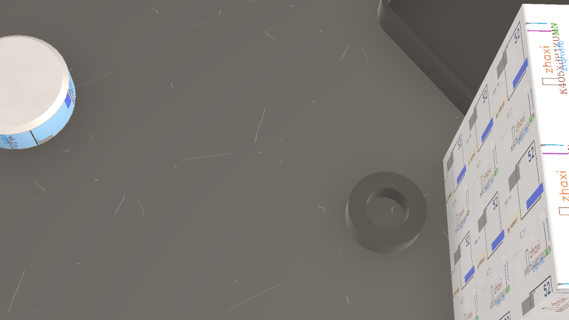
If I'm looking through this camera, how far away is pixel 545,140 in meters? Just the number. -> 0.440
please estimate depth for pixel 364,270
Report lengths in meters. Just the number. -> 0.634
Depth to pixel 456,296, please. Report lengths in meters. Just the number. -> 0.617
Using depth, how far is pixel 425,40 from pixel 456,296 in meters? Just the number. -> 0.218
Quick one: pixel 1,316 nearer the lens than pixel 425,40? Answer yes or no. -> Yes
In this image, is pixel 361,318 over 0.4 metres away from the camera? Answer yes or no. -> Yes
How far does the camera sit from pixel 453,133 in meters? Just the number. -> 0.682
